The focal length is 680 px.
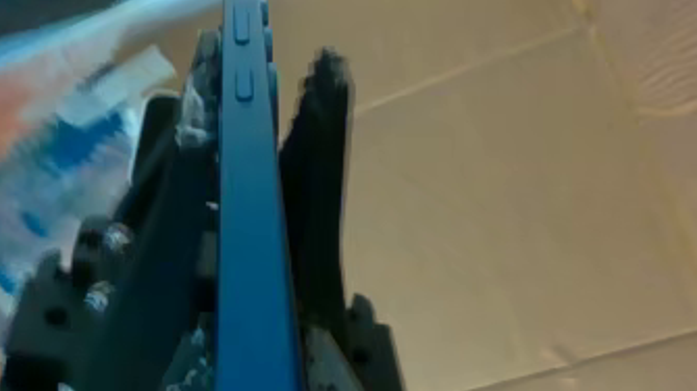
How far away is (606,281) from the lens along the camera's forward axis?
89.7 cm

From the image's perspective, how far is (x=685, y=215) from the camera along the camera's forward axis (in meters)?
0.83

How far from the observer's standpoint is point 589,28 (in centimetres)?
86.7

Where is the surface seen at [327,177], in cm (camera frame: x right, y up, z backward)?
(-0.4, 0.4, -13.1)

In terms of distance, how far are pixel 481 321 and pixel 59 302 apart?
2.640 feet

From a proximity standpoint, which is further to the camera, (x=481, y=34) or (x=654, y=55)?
(x=481, y=34)

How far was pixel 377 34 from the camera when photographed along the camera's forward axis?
0.90 meters

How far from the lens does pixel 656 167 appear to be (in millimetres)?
860

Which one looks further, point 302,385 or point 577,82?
point 577,82

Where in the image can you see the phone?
[244,159]

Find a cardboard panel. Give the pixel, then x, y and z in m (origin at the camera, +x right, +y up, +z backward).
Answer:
(573,159), at (0.270, 0.047, -0.885)

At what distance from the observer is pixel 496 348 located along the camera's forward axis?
3.036 feet

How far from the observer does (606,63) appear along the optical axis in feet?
2.84

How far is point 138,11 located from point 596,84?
24.52 inches

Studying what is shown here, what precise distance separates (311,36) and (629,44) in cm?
38.2

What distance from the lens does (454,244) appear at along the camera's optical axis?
36.13 inches

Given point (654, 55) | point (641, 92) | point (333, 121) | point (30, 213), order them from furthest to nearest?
point (30, 213)
point (641, 92)
point (654, 55)
point (333, 121)

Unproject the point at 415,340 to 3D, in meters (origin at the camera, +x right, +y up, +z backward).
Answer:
(0.082, -0.189, -0.939)

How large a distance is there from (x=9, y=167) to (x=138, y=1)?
13.26 inches
